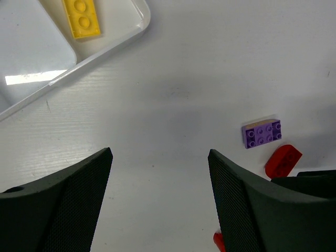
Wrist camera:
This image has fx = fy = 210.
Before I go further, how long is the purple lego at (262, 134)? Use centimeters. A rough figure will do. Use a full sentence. A ruler laid along the purple lego at (262, 134) would read about 6 centimetres.
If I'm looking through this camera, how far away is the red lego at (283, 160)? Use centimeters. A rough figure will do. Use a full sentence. The camera is separated from the red lego at (283, 160) by 33 centimetres.
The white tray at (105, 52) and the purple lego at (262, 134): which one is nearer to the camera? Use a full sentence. The white tray at (105, 52) and the purple lego at (262, 134) differ in depth, and the closer of them is the white tray.
